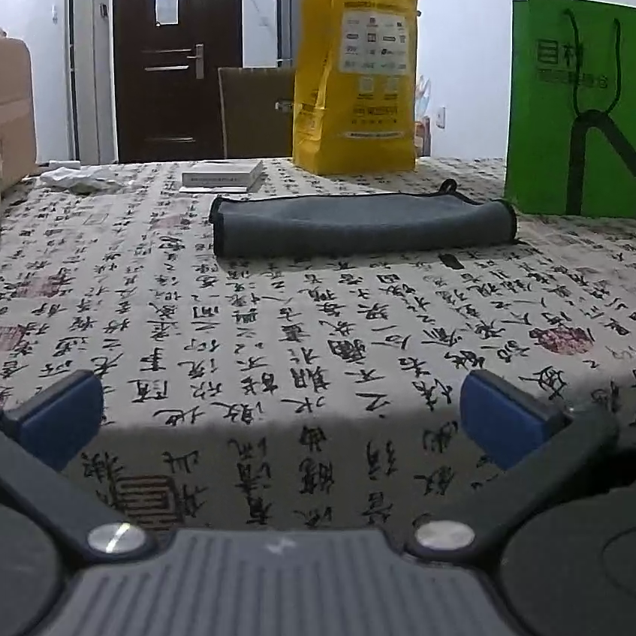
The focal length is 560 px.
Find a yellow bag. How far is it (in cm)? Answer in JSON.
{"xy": [357, 85], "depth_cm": 82.4}
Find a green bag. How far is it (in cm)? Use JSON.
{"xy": [577, 109], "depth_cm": 61.0}
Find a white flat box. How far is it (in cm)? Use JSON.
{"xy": [223, 176], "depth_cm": 77.4}
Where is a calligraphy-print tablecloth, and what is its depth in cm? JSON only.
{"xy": [255, 330], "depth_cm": 36.6}
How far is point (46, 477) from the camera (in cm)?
7.0
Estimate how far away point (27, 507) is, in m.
0.063
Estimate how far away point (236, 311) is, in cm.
39.4
